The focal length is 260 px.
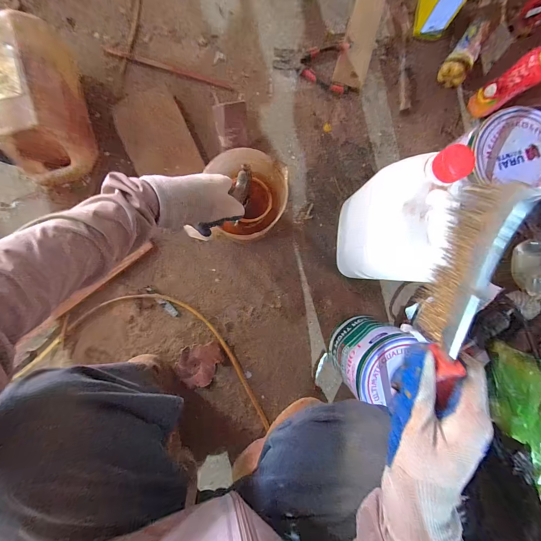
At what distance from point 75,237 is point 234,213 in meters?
0.165

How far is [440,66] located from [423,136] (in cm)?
15.0

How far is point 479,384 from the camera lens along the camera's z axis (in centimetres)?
19.7

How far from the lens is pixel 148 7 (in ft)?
1.956

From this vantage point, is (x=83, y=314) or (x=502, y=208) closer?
(x=502, y=208)

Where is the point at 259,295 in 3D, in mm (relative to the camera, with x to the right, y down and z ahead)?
(-26, 57, 616)

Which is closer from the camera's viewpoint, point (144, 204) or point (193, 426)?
point (144, 204)

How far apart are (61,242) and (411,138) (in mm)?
716

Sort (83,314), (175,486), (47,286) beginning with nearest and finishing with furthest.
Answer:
(47,286) → (175,486) → (83,314)

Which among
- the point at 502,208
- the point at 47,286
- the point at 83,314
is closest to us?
the point at 502,208

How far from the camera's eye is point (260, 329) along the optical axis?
61.7 centimetres

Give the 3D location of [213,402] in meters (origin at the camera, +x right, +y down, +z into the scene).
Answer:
(-0.134, 0.311, 0.622)

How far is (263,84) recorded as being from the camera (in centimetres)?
61.0

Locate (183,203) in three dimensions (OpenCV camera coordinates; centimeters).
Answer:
(-9.1, -7.0, 27.4)

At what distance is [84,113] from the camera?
21.17 inches

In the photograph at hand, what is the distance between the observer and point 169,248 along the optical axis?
609 mm

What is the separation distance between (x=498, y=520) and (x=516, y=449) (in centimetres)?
13.9

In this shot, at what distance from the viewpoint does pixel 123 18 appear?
593 millimetres

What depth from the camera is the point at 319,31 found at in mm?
611

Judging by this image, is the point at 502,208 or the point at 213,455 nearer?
the point at 502,208

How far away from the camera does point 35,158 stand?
513 millimetres

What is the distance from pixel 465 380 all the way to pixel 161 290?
22.77 inches

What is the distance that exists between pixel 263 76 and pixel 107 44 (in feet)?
1.159
